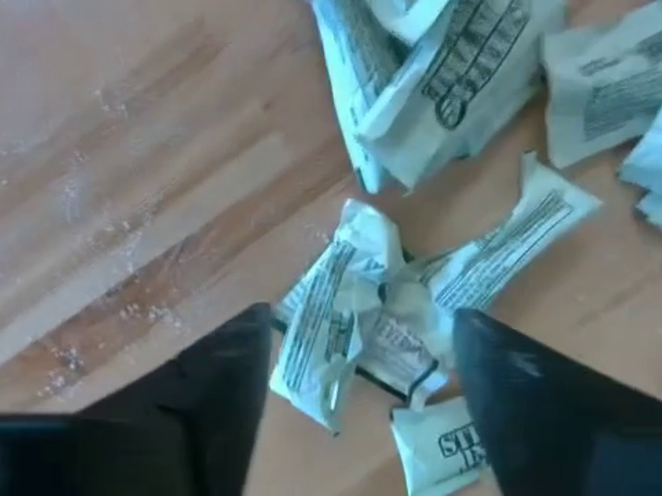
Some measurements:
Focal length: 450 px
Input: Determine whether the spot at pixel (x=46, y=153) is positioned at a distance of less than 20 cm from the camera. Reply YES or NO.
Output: YES
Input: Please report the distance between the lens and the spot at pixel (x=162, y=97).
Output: 10.6 cm
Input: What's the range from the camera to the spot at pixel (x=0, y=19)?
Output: 9.8 cm
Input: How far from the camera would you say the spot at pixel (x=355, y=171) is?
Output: 11.4 cm
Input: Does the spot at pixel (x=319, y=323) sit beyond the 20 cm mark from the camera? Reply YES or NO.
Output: NO
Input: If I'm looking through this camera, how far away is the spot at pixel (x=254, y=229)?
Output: 11.7 cm
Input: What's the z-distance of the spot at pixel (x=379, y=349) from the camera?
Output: 12.6 cm
